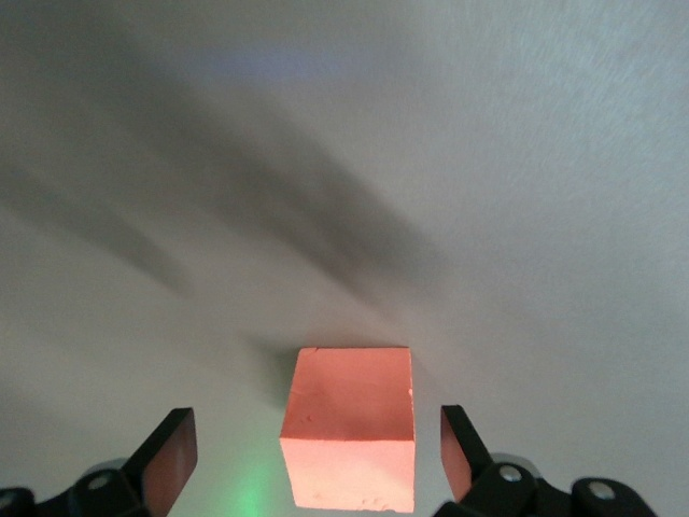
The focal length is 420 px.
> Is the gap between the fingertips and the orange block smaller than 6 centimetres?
Yes
